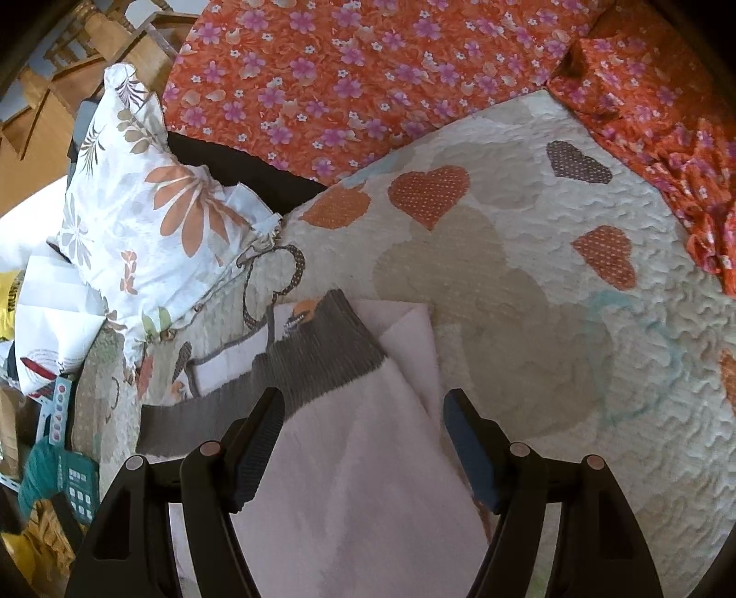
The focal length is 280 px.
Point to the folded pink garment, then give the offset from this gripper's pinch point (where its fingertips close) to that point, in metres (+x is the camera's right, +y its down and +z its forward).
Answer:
(350, 460), offset (-0.010, 0.063, 0.048)

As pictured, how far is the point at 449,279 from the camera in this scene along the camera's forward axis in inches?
8.38

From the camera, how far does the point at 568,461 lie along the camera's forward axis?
12.3 centimetres

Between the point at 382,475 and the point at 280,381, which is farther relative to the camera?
the point at 280,381

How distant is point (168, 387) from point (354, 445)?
339mm

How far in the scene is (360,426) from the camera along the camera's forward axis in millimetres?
186

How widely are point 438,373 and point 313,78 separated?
357 millimetres

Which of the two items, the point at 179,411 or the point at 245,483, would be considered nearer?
the point at 245,483

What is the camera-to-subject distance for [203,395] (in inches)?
11.63

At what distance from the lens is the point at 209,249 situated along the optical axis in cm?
33.7

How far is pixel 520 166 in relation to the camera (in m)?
0.223

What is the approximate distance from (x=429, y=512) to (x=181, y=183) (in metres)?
0.427

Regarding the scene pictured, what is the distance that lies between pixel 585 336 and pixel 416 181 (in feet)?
0.735

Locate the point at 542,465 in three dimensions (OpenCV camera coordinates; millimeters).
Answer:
(52, 43, 61)

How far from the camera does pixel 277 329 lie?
265 mm

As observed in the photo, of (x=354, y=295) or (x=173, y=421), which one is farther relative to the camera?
(x=173, y=421)

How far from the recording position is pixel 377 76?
259 millimetres

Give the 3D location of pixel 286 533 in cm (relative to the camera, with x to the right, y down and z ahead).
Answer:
(-6.1, 17.0, 16.7)

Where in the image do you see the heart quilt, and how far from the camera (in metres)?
[529, 285], 0.182 metres
